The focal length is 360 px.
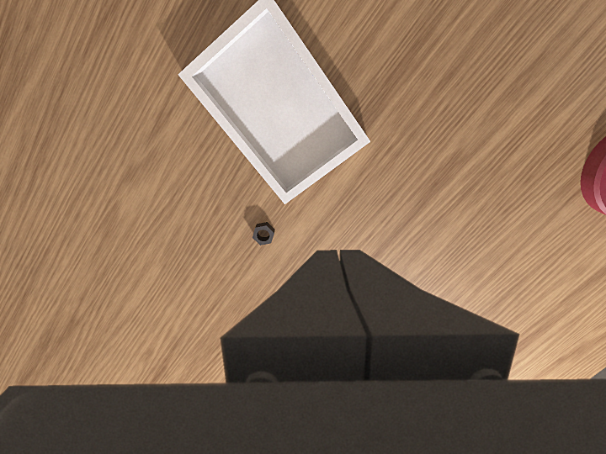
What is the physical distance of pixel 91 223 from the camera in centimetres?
35.7

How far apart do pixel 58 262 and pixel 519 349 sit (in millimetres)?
516

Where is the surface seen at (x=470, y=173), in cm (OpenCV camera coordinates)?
(15.7, -5.0, 33.5)

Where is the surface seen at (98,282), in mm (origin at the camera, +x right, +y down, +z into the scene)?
(-218, 59, 382)

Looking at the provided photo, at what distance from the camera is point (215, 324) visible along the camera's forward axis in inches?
15.83

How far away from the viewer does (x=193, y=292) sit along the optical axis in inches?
15.21

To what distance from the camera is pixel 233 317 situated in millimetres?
398

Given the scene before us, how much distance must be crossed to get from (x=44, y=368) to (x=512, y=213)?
0.55 meters

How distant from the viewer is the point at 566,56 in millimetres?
298

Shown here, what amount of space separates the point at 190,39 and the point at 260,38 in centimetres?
5.8

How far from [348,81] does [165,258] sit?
9.79 inches

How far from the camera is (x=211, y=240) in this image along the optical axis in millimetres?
363

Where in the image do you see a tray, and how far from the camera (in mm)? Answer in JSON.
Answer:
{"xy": [274, 101], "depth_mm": 310}

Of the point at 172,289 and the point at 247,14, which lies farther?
the point at 172,289

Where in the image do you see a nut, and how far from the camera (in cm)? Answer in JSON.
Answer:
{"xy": [261, 239], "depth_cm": 35.6}

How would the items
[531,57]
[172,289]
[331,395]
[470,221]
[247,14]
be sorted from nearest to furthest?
[331,395] < [247,14] < [531,57] < [470,221] < [172,289]

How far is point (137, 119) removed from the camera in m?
0.32

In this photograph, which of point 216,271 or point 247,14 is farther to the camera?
point 216,271

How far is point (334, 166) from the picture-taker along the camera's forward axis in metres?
0.32
